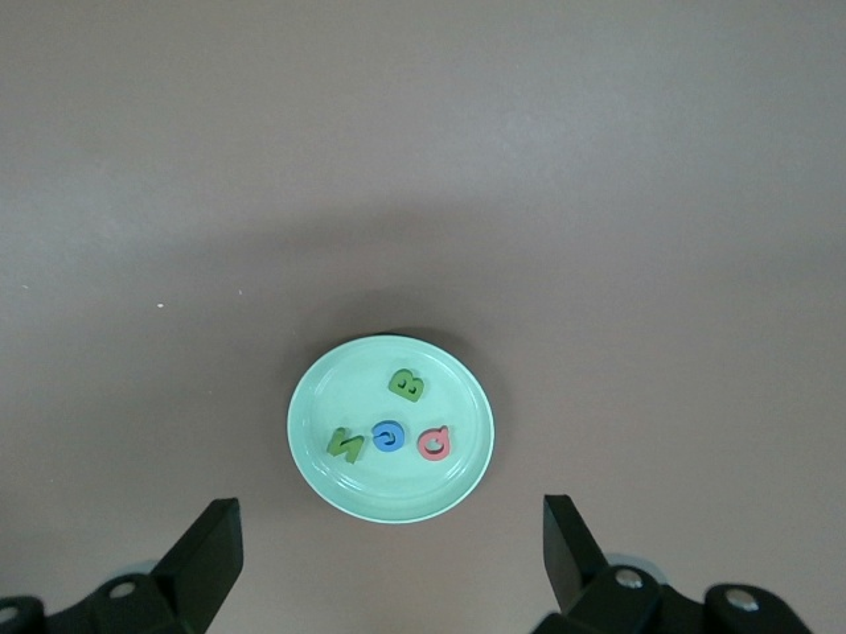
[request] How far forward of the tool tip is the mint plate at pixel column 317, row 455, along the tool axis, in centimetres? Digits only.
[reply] 34.0
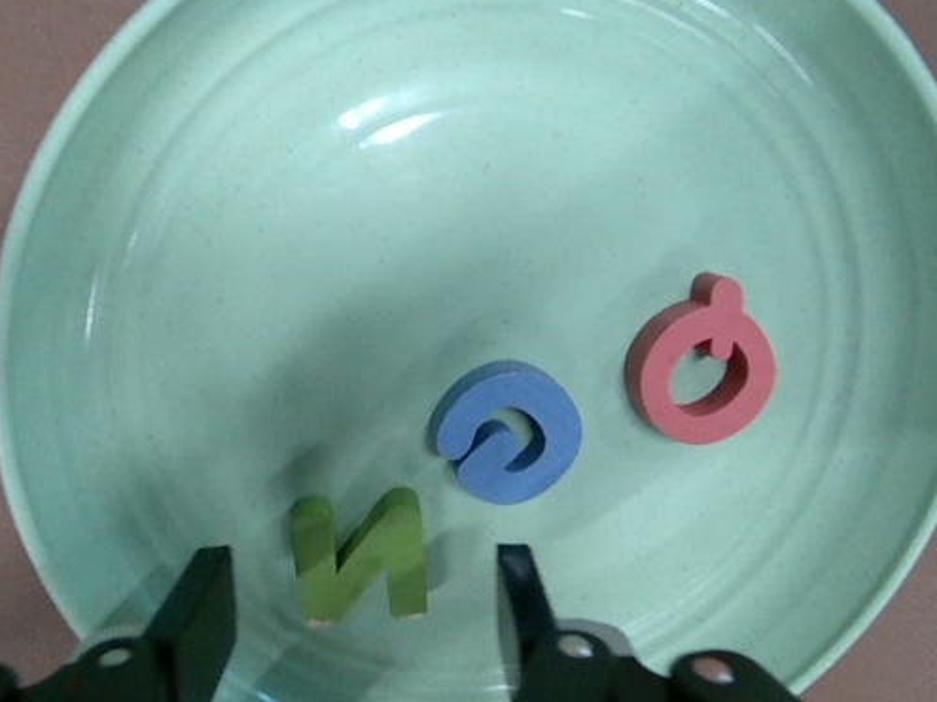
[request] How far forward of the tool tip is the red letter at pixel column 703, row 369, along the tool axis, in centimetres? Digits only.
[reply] 0.9
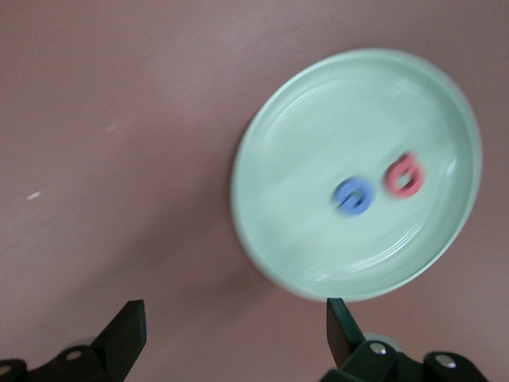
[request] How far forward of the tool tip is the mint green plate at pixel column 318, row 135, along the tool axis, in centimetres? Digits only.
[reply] 9.3
